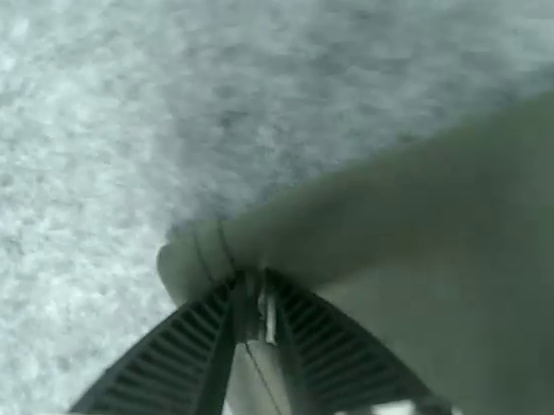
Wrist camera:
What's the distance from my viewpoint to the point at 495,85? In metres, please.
Depth: 0.111 m.
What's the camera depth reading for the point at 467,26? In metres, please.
Somewhere near 0.108 m.
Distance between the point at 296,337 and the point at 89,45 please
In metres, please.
About 0.087 m.
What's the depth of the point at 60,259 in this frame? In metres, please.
About 0.128 m from the camera.
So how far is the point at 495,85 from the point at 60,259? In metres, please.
I get 0.125 m.
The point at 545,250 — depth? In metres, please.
0.116 m or so.
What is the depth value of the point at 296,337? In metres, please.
Roughly 0.101 m.
